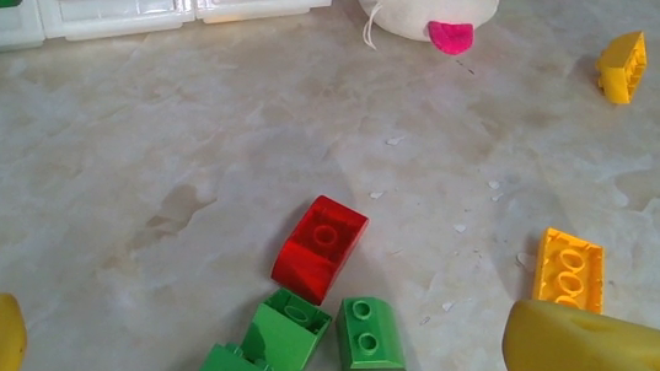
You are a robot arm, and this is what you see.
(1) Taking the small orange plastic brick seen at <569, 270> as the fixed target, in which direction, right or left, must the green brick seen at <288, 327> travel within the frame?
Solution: right
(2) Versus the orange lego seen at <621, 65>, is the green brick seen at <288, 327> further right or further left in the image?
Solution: left
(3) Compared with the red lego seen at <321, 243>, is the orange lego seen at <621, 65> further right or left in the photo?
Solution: right
